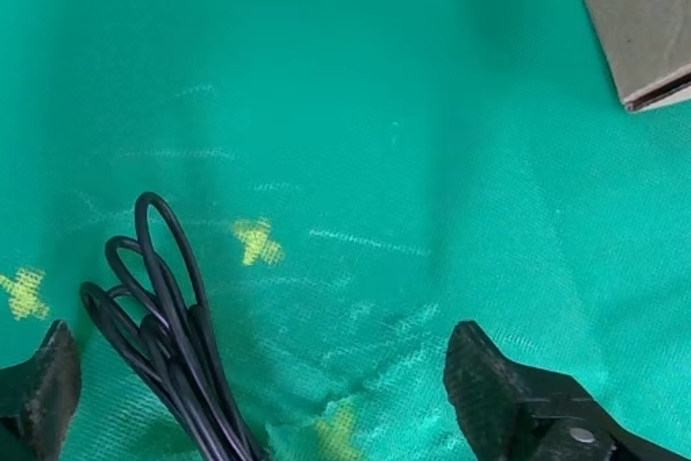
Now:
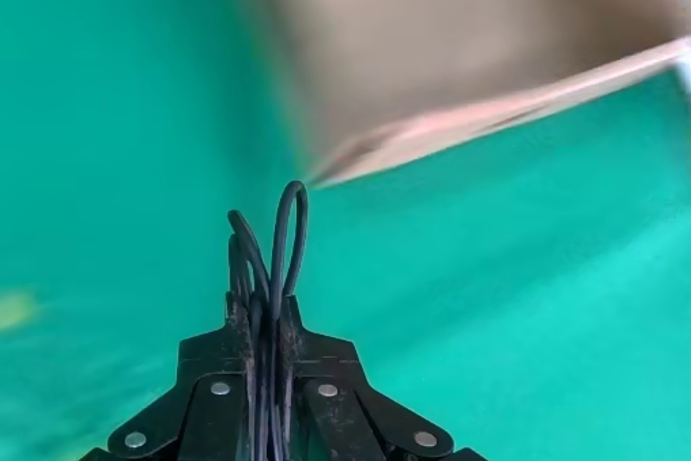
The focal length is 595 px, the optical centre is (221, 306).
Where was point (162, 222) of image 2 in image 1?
[448, 141]
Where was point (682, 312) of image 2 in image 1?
out of view
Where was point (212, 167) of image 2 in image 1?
[507, 78]
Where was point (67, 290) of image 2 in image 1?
[338, 215]
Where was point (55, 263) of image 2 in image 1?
[325, 182]
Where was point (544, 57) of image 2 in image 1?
out of view
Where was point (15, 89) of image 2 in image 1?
out of view
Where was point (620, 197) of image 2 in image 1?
out of view
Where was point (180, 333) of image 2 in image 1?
[464, 278]
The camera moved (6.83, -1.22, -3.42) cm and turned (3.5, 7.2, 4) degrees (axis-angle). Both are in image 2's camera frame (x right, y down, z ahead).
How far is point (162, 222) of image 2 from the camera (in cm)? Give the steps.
In image 1: (448, 141)
Lens distortion: small
Without the rotation = (448, 141) rotated by (-3.5, -7.2, -4) degrees = (353, 173)
Parallax in x = 353 - 162 = 191 px
Pixels from centre = 353 - 221 = 132 px
Depth = (focal length × move right - pixels from centre × move ahead) / parallax = (595 × 6.83 - 132 × (-3.42)) / 191 = (4063.85 - (-451.44)) / 191 = 4515.29 / 191 = 23.6 cm
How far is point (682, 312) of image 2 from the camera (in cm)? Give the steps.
In image 1: out of view, so can't triangulate
Estimated depth ≈ 30.3 cm
